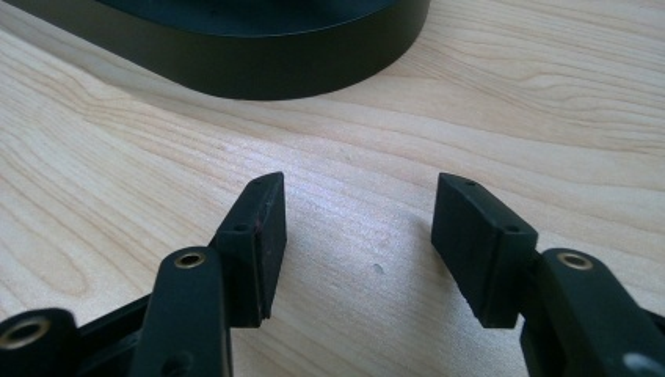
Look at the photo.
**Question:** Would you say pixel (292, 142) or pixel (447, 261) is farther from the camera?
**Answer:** That would be pixel (292, 142).

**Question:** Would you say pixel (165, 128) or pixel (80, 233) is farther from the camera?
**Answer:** That would be pixel (165, 128).

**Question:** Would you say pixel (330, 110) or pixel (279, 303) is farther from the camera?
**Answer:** That would be pixel (330, 110).

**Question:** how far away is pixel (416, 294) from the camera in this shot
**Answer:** Estimated at 10.0 cm.

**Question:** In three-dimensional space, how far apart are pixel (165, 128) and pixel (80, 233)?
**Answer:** ~4.7 cm

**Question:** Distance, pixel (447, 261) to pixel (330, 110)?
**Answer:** Estimated: 7.2 cm.

